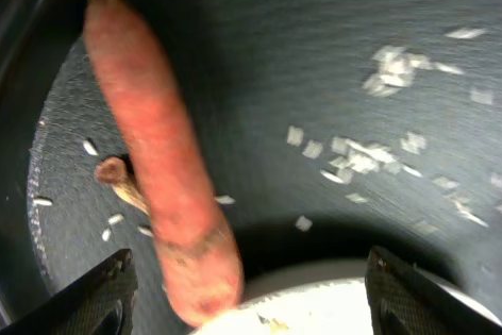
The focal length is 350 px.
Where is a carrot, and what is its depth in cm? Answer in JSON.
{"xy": [195, 244], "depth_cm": 11.9}
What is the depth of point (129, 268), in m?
0.091
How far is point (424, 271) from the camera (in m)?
0.166
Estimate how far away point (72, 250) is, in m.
0.149
